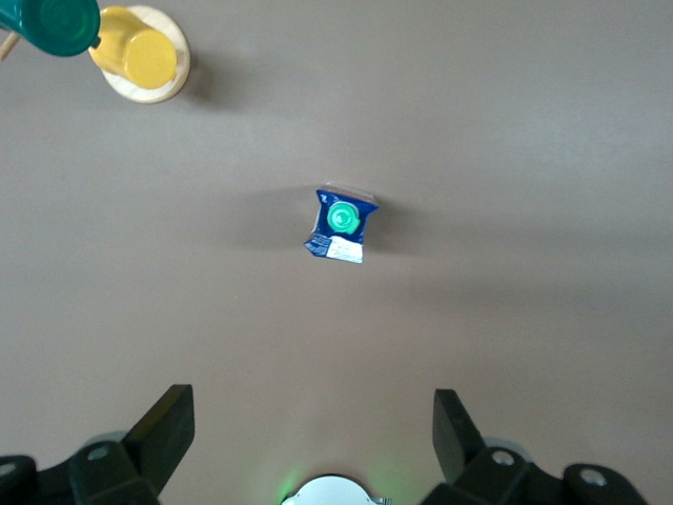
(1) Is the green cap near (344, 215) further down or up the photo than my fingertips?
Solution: In the photo, the green cap near (344, 215) appears further up.
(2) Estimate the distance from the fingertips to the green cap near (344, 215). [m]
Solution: Distance is 0.296 metres.
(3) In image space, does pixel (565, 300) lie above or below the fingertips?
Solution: In the shot, pixel (565, 300) is above the fingertips.
